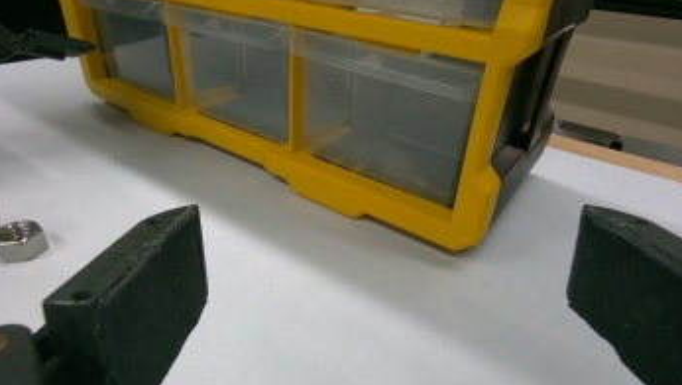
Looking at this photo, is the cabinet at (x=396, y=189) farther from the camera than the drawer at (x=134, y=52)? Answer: no
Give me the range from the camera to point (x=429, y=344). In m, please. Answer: 0.189 m
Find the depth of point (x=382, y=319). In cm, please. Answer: 20.1 cm
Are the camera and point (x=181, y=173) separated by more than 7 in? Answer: yes
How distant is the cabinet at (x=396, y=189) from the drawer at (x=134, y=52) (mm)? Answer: 265 mm
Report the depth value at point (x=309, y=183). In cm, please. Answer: 28.0 cm
